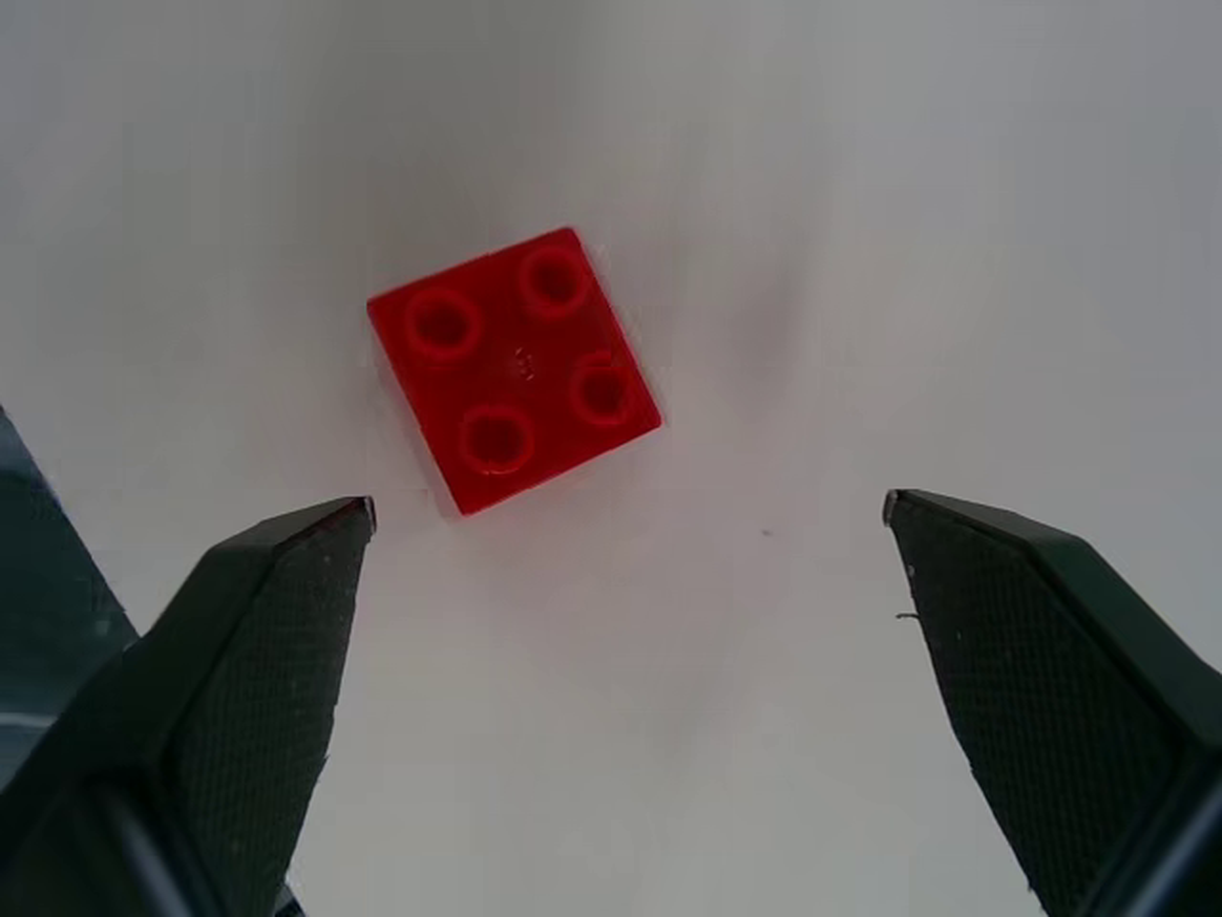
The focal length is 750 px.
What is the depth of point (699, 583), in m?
0.14
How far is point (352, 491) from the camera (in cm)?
12.3
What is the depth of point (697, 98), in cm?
16.0
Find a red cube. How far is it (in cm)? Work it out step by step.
Position in the image: (512, 369)
Endpoints: (467, 262), (563, 472)
Apparent size = sqrt((563 - 467)**2 + (472 - 262)**2) = 231 px
True size ~ 3.5 cm
Depth = focal length * true size / apparent size = 750 * 3.5 / 231 = 11.4 cm
